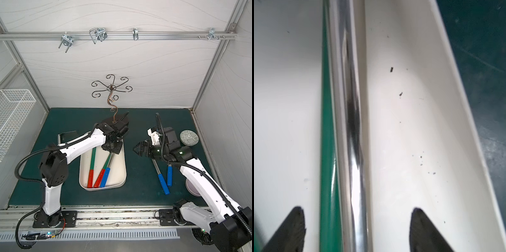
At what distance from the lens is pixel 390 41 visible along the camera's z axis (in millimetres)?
153

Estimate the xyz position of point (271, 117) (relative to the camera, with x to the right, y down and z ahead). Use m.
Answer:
(-0.089, -0.007, 0.167)

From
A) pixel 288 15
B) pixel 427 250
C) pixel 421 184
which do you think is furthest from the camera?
pixel 421 184

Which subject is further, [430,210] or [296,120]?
[430,210]

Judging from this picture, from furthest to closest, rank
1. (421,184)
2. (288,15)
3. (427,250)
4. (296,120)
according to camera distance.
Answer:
(421,184), (296,120), (288,15), (427,250)

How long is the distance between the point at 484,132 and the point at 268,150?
0.18 m

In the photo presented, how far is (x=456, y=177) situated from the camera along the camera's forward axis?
0.19 m

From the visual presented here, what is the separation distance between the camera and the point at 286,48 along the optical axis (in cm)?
15.1

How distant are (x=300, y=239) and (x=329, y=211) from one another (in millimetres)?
85

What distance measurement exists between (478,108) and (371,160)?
9.1 cm

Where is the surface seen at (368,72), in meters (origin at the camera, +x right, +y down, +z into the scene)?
(-0.009, -0.038, 0.159)

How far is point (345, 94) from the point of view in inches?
4.40

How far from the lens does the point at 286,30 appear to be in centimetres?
14.7

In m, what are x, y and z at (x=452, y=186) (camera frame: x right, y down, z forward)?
(0.058, 0.045, 0.191)

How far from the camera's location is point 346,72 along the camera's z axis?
0.11 meters

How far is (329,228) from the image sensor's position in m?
0.18

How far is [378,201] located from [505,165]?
106mm

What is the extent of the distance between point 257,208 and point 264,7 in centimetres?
16.3

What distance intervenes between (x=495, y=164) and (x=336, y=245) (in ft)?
0.47

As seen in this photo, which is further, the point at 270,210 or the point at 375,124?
the point at 270,210

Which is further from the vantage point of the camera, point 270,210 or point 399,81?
point 270,210

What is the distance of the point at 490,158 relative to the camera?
186mm

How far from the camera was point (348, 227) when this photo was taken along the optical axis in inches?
5.55
